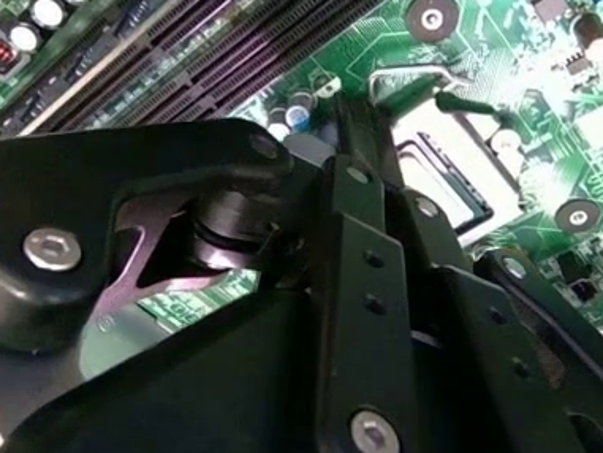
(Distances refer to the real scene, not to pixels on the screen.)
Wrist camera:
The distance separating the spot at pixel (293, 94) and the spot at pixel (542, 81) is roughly 6.0 cm.
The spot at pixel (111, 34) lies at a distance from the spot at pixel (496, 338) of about 9.4 cm.
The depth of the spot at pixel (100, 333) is 19.9 cm.
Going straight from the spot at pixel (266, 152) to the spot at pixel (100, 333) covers 11.3 cm.
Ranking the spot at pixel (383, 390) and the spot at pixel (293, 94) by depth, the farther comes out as the spot at pixel (293, 94).
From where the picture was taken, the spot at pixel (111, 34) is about 12.7 cm away.
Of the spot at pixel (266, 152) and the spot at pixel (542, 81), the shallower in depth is the spot at pixel (266, 152).
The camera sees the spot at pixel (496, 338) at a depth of 9.0 cm.
